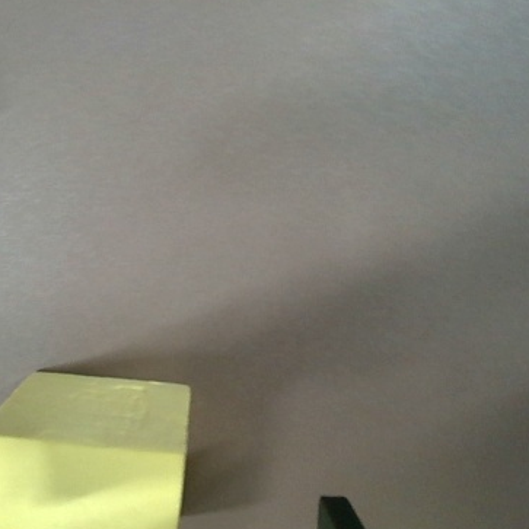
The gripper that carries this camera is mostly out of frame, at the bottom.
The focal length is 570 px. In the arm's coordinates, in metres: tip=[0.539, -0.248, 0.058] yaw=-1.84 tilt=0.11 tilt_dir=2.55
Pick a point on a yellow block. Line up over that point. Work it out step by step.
Yellow block: pixel (77, 459)
Spot straight below the gripper: (155, 511)
Gap right in the picture ≈ -0.023 m
Gap up in the picture ≈ 0.018 m
Picture right, in the arm's axes = (cos(yaw), sin(yaw)) = (cos(-1.84), sin(-1.84)) = (-0.266, -0.964)
Picture up, in the arm's axes = (-sin(yaw), cos(yaw)) = (0.964, -0.266)
Move = gap right * picture right + gap up * picture up = -0.023 * (-0.266, -0.964) + 0.018 * (0.964, -0.266) = (0.023, 0.017) m
New position = tip + move = (0.539, -0.248) + (0.023, 0.017) = (0.562, -0.231) m
Length of the move = sqrt(0.023^2 + 0.017^2) = 0.029 m
Lined up to begin with (within 0.02 m)? 0.029 >= 0.02, so no
